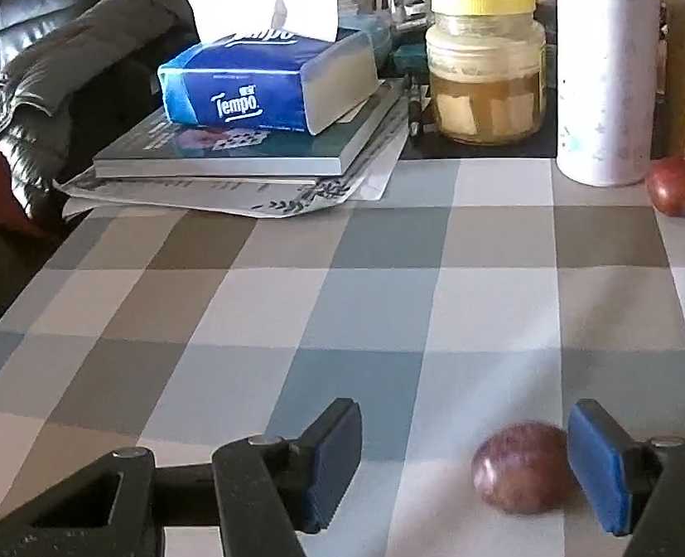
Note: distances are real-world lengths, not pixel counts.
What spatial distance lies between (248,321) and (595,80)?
9.62 inches

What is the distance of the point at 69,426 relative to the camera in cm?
29.1

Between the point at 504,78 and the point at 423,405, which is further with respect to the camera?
the point at 504,78

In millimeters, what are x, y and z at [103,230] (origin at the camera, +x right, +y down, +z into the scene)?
(-183, -34, 443)

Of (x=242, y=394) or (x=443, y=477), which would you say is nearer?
(x=443, y=477)

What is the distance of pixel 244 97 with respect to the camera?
0.462 metres

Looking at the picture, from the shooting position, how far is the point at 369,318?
314mm

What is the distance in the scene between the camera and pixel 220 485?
0.294 feet

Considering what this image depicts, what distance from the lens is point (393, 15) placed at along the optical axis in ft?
2.020

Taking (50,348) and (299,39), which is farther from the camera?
(299,39)

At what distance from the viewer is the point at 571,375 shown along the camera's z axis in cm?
25.8

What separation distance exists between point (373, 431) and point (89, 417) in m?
0.148

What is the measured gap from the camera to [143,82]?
756 millimetres

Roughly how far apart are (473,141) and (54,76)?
48.2 cm

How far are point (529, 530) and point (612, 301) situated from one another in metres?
0.135

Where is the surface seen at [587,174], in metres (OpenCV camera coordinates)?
(0.156, -0.068, 0.372)

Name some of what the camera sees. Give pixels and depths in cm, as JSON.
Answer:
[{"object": "tissue box", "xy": [266, 81], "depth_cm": 44.2}, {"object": "checked counter", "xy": [542, 300], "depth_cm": 30.0}, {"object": "purple fruit", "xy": [525, 476], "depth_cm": 19.6}, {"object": "white bottle", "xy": [607, 34], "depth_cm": 31.4}, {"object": "yellow-lidded jar", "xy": [485, 63], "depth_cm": 39.7}, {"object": "dark red fruit", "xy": [676, 185], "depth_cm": 31.6}]

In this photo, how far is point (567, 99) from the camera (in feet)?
1.171
